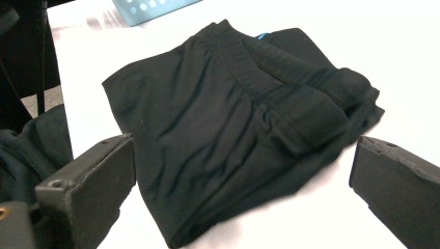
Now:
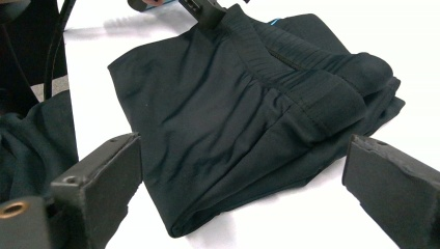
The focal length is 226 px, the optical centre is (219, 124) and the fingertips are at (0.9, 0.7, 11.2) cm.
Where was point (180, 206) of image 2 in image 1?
[178, 220]
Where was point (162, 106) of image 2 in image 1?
[157, 122]
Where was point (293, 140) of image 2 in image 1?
[282, 153]
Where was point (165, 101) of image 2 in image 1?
[160, 116]
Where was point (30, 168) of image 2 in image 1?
[29, 187]
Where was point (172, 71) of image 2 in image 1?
[166, 86]
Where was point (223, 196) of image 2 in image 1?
[218, 208]
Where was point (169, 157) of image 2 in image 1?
[166, 172]
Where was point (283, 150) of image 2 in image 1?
[274, 163]
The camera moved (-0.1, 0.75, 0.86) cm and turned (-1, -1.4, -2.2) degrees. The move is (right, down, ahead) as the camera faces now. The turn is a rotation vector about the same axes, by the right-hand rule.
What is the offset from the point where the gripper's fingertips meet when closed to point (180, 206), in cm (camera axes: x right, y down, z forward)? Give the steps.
Same point in image 1: (178, 220)
Lens distortion: small
Without the rotation = (178, 220) rotated by (1, 1.4, 2.2) degrees = (180, 213)
Parallax in y = 213 - 206 = 7 px, too small to triangulate
Depth by eye ~ 11.9 cm
Right of the camera = (x - centre x) * depth / focal length = (180 - 219) * 11.9 / 226 = -2.1 cm
Down from the camera = (y - centre y) * depth / focal length = (206 - 124) * 11.9 / 226 = 4.3 cm
From the fingertips = (right, down, depth) - fingertips = (-2.1, 4.3, 11.9) - (0.9, 0.7, 11.2) = (-3.0, 3.6, 0.7) cm
Between the fingers? no
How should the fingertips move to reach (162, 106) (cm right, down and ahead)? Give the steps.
Same point in image 1: (157, 122)
Lens distortion: small
Without the rotation = (157, 122) rotated by (1, 1.4, 2.2) degrees = (163, 116)
Parallax in y = 116 - 106 = 10 px
Pixels from centre = 116 - 124 = -8 px
Depth = (focal length * move down - pixels from centre * move ahead) / parallax = (226 * 0.75 - (-8) * 0.86) / 10 = (169.5 - (-6.88)) / 10 = 176.38 / 10 = 17.6 cm
Right of the camera = (x - centre x) * depth / focal length = (162 - 219) * 17.6 / 226 = -4.4 cm
Down from the camera = (y - centre y) * depth / focal length = (106 - 124) * 17.6 / 226 = -1.4 cm
From the fingertips = (right, down, depth) - fingertips = (-4.4, -1.4, 17.6) - (0.9, 0.7, 11.2) = (-5.3, -2.1, 6.4) cm
Between the fingers? no
